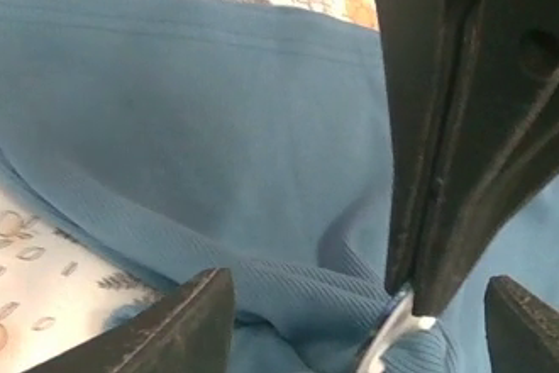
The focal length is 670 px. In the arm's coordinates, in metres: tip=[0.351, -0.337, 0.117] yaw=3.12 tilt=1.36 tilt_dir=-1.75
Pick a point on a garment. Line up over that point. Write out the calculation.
Garment: pixel (193, 133)
Going straight down, the gripper lands at: (196, 356)
Error right in the image ≈ -0.011 m
Error up in the image ≈ 0.080 m
Image right, in the arm's axes = (cos(yaw), sin(yaw)) = (cos(3.12), sin(3.12)) = (-1.000, 0.022)
Image up, in the arm's axes = (-sin(yaw), cos(yaw)) = (-0.022, -1.000)
Move = error right × image right + error up × image up = -0.011 × (-1.000, 0.022) + 0.080 × (-0.022, -1.000) = (0.009, -0.080) m
New position = tip + move = (0.351, -0.337) + (0.009, -0.080) = (0.360, -0.417) m
Distance to move = √(0.009² + (-0.080)²) = 0.081 m
Lined up already (within 0.02 m)? 0.081 ≥ 0.02, so no
